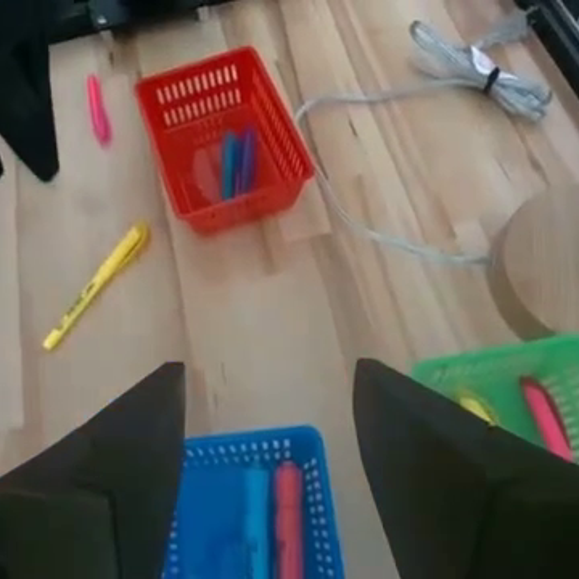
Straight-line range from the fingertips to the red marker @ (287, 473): 26.4 centimetres.
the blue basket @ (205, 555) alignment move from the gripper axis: 2.3 centimetres to the left / 23.3 centimetres down.
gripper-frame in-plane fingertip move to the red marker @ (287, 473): 3.2 centimetres to the right / 18.1 centimetres down.
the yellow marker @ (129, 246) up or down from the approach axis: Down.
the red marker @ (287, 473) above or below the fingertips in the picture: Below.
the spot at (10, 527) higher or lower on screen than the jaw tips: Lower.
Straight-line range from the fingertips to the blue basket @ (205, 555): 28.8 centimetres.
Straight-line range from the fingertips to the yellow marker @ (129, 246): 35.7 centimetres.
